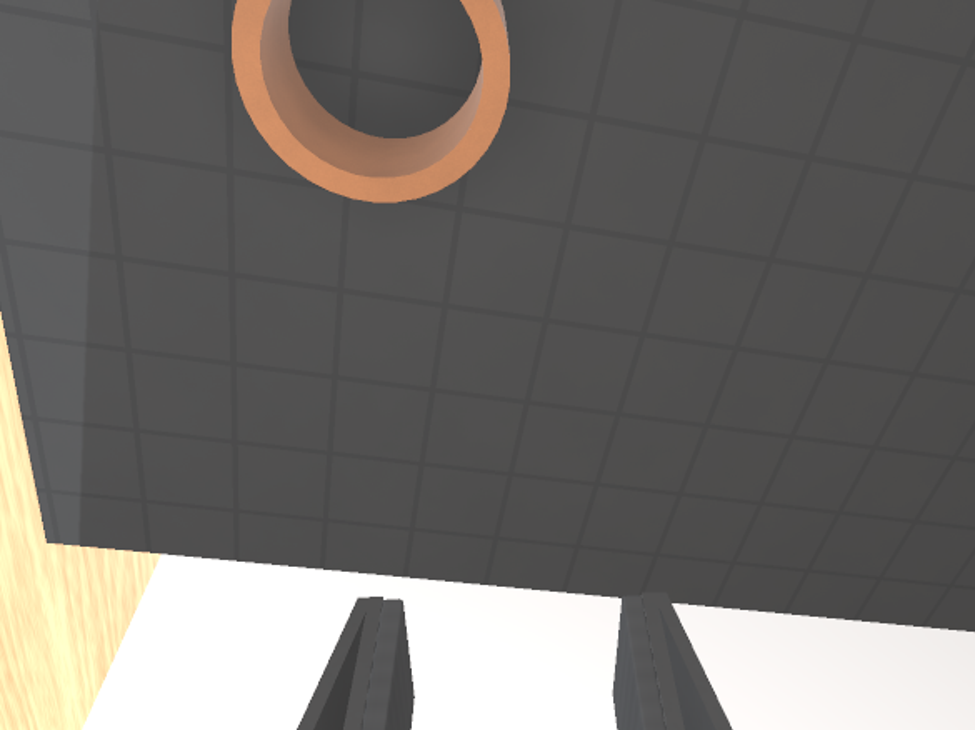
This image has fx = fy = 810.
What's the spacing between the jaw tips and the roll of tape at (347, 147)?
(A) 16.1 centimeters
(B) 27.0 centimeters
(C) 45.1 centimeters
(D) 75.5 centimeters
(B) 27.0 centimeters

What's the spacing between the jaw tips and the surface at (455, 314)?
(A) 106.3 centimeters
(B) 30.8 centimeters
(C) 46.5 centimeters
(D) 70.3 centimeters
(B) 30.8 centimeters

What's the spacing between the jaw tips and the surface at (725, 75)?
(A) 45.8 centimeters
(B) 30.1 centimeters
(B) 30.1 centimeters

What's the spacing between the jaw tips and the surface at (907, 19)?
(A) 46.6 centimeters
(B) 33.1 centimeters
(B) 33.1 centimeters

